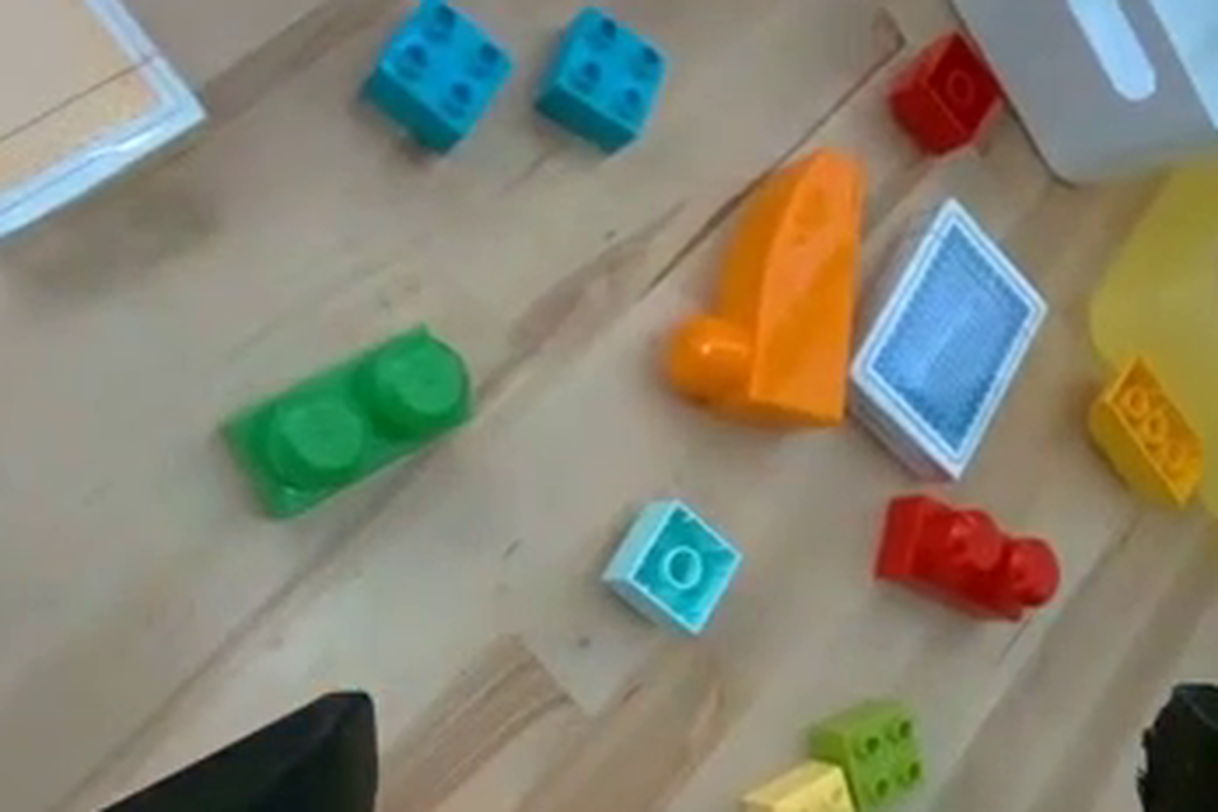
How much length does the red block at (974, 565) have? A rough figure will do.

Maybe 3 inches.

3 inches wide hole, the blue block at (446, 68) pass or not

Yes

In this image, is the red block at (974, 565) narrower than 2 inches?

Yes

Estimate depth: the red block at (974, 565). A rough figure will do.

I'd estimate 16 inches.

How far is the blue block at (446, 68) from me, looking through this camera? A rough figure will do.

Somewhere near 13 inches.

